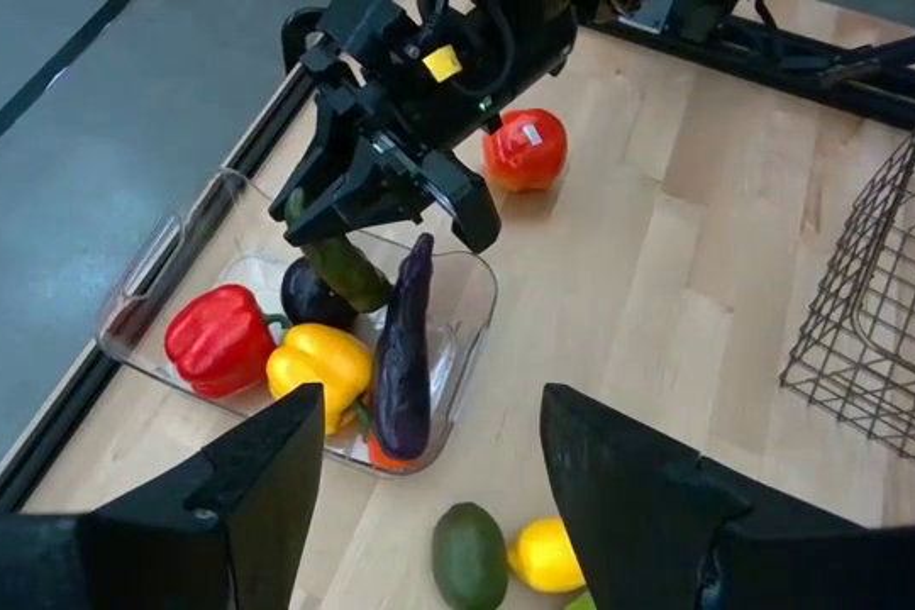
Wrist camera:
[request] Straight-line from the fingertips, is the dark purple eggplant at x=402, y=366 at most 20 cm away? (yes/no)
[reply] No.
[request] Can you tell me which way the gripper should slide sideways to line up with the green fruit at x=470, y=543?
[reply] Right.
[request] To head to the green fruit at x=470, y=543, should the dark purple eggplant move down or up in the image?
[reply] Down.
